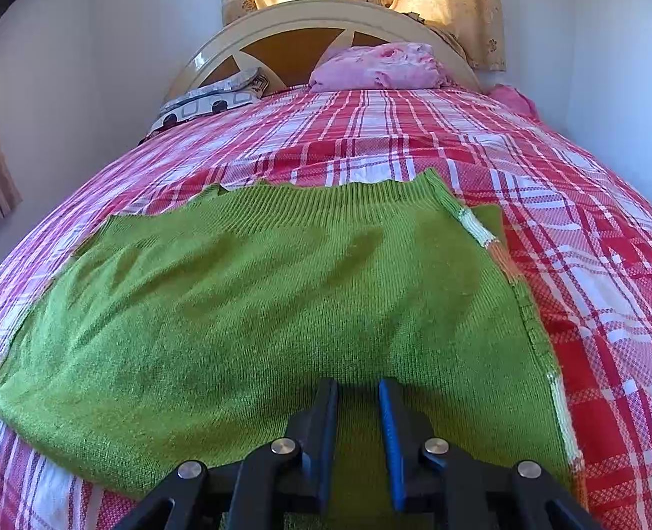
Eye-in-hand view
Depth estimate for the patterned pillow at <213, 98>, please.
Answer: Approximately 50 in.
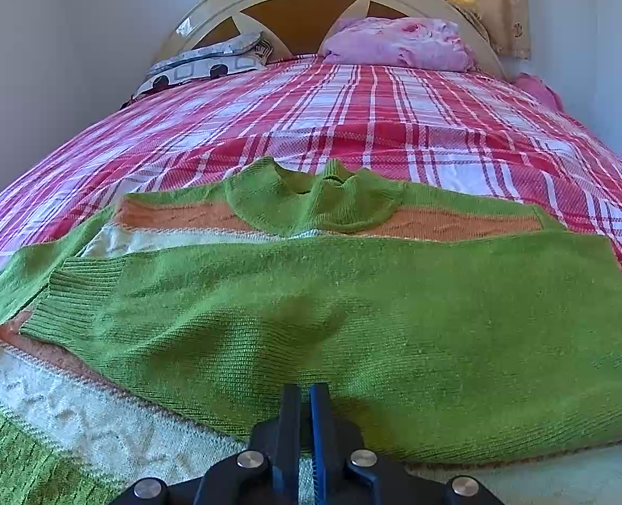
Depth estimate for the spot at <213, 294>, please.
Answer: Approximately 6 in.
